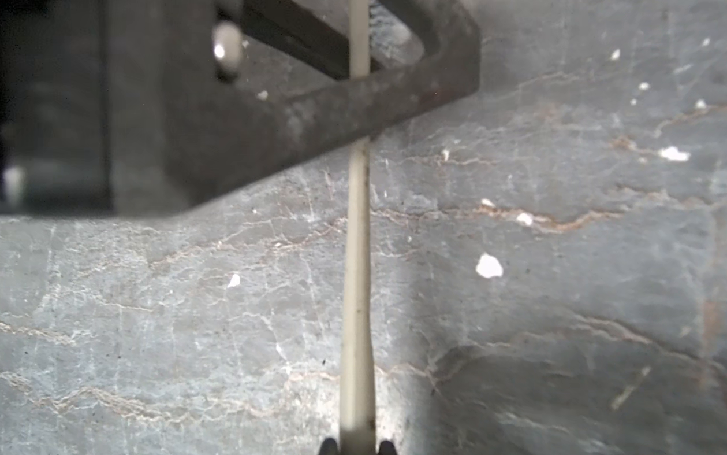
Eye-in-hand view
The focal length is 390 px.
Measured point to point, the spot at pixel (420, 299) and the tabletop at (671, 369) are 2.7 inches apart.
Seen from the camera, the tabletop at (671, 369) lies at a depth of 3.9 inches.
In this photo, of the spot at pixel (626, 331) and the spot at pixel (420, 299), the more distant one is the spot at pixel (420, 299).
